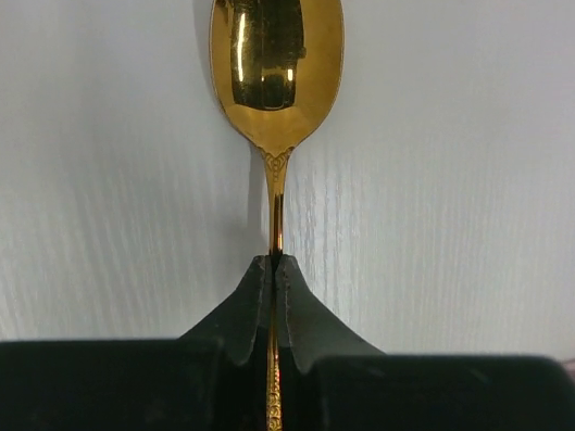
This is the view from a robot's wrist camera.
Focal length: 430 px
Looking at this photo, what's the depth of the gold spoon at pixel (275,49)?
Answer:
I'd estimate 5.0 inches.
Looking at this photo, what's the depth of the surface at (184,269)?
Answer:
I'd estimate 5.8 inches.
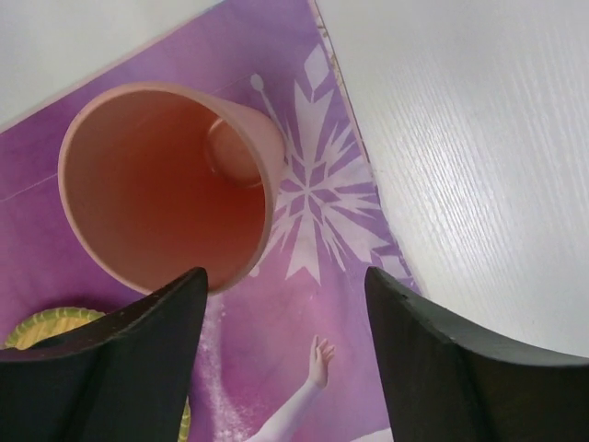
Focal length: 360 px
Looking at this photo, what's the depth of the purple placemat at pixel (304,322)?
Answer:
I'd estimate 11.2 inches.
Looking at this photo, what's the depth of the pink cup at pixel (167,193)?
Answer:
I'd estimate 7.9 inches.
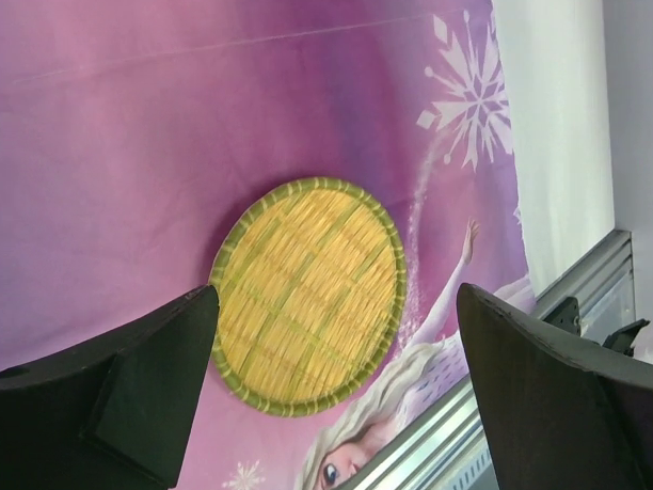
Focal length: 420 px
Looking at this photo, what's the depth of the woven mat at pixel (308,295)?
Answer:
I'd estimate 12.6 inches.
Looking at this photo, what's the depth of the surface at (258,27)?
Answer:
I'd estimate 10.9 inches.
